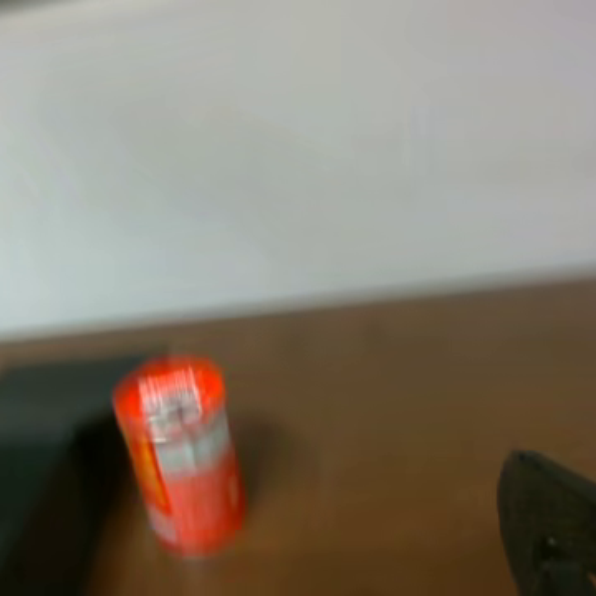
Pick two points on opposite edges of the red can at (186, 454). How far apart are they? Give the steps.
Actual size ≈ 6.2 cm
Edges: (133, 466), (230, 446)
Size in the image = √((230 - 133)² + (466 - 446)²) = 99 px
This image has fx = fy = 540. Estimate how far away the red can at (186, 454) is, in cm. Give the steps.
Distance from the camera = focal length · actual size / size in the image = 540 · 6.2 / 99 = 33.8 cm
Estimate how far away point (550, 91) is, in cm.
55.6
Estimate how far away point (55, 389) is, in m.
0.564
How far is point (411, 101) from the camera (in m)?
0.569
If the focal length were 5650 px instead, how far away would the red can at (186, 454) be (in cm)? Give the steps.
Distance from the camera = focal length · actual size / size in the image = 5650 · 6.2 / 99 = 353.8 cm
